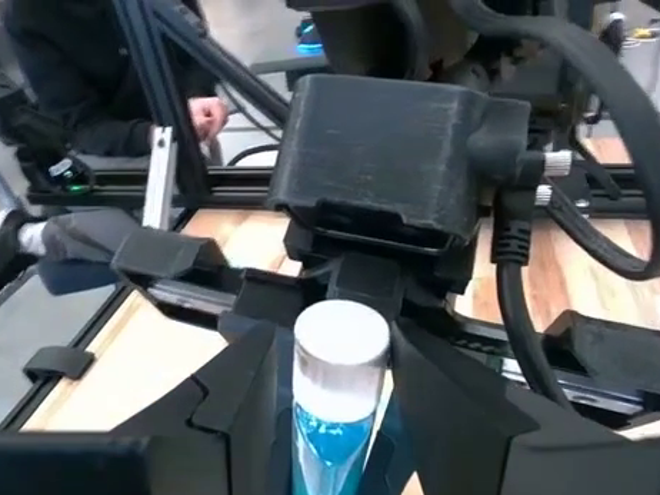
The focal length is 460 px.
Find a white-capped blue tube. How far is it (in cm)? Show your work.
Pixel: (342, 335)
Edge pixels: (293, 407), (376, 407)
Apparent size = 376 - 293 = 83 px
Real size: about 2.0 cm
Distance from the camera = focal length * real size / apparent size = 460 * 2.0 / 83 = 11.1 cm
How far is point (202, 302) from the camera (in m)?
0.180
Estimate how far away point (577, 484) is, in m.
0.047
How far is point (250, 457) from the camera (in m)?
0.074
